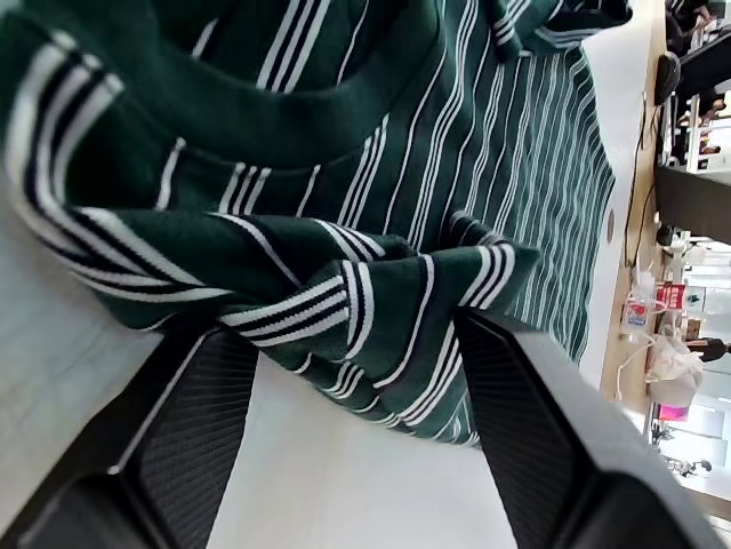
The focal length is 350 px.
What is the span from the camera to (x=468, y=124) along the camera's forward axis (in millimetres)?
157

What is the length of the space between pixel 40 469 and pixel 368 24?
0.463 feet

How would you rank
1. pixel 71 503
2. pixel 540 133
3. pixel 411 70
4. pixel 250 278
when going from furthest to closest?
pixel 540 133
pixel 411 70
pixel 250 278
pixel 71 503

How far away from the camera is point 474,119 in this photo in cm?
16.3

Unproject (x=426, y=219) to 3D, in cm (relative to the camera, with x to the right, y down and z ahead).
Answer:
(2.6, -3.2, 14.0)

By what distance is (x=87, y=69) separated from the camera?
0.231 ft

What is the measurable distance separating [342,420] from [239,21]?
13.0 cm

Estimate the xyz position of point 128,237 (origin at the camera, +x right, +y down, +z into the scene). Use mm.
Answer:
(-45, -12, 67)

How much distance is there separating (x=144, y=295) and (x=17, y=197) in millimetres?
29

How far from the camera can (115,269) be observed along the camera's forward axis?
0.069 meters

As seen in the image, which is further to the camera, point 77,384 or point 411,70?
point 411,70

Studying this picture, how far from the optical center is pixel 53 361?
7.4 centimetres

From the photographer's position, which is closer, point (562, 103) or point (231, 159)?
point (231, 159)

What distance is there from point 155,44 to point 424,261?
0.081 metres

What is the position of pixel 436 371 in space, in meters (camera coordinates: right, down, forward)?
(0.024, 0.024, 0.114)

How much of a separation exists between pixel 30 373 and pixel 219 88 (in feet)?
0.249

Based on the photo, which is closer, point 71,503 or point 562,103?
point 71,503

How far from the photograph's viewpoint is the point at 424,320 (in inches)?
3.79

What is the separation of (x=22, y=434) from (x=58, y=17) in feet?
0.280

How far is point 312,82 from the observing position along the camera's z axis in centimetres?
9.4

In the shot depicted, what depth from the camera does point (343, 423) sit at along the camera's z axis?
0.459 feet

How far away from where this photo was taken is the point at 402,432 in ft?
0.528

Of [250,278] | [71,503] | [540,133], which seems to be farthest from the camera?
[540,133]
